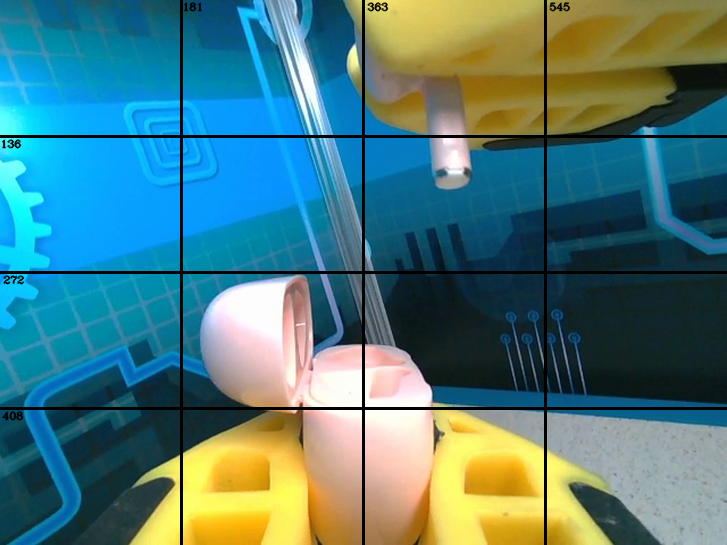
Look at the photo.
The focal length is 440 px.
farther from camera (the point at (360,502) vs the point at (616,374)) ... the point at (616,374)
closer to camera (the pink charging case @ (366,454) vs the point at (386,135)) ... the pink charging case @ (366,454)
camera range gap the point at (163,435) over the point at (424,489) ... 0.51 metres
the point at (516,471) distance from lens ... 0.07 metres
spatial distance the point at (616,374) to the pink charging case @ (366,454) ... 0.71 metres
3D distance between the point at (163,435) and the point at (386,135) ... 0.57 metres
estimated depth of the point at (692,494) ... 0.45 metres
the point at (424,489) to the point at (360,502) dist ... 0.01 metres
